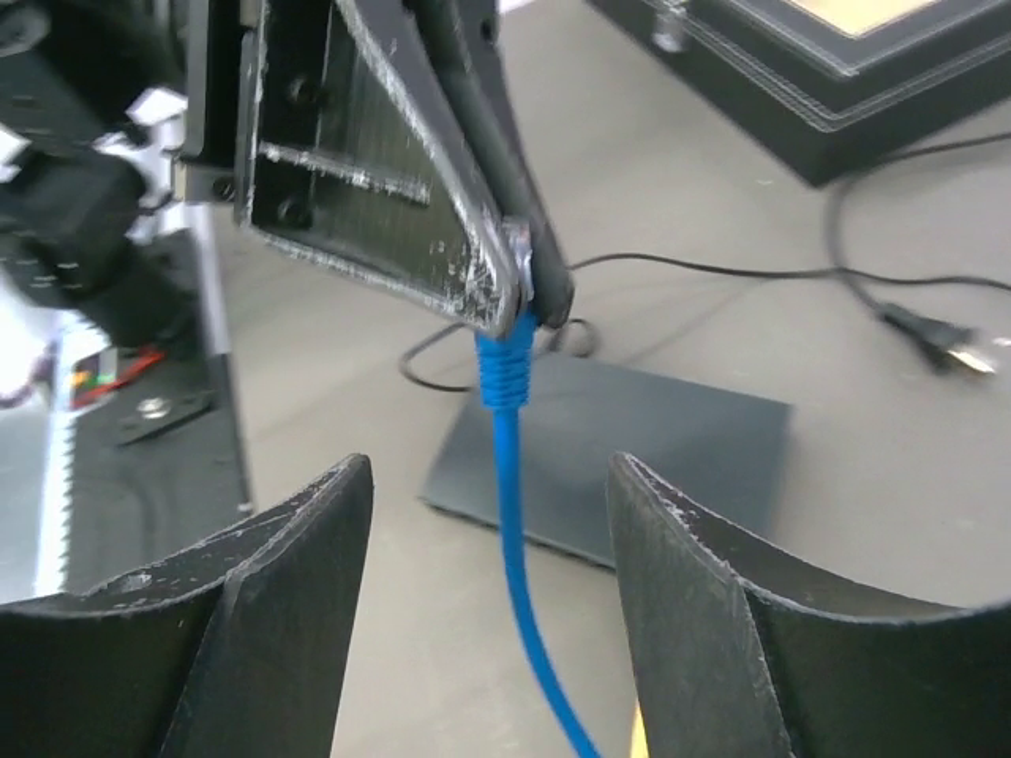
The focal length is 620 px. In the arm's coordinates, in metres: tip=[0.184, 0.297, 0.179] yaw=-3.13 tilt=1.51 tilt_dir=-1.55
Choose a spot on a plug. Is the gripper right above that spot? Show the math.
Plug: pixel (945, 343)
Going straight down, the gripper lands at: (494, 478)
Offset right in the image ~ 0.190 m
Offset up in the image ~ 0.116 m
Image right, in the arm's axes = (cos(yaw), sin(yaw)) = (cos(-3.13), sin(-3.13)) = (-1.000, -0.012)
Image up, in the arm's axes = (-sin(yaw), cos(yaw)) = (0.012, -1.000)
Move = offset right * image right + offset up * image up = 0.190 * (-1.000, -0.012) + 0.116 * (0.012, -1.000) = (-0.189, -0.118) m
Target = tip + move = (0.184, 0.297) + (-0.189, -0.118) = (-0.005, 0.179) m
Distance to move = sqrt((-0.189)**2 + (-0.118)**2) = 0.223 m
Lined up (within 0.02 m)? 0.223 >= 0.02, so no
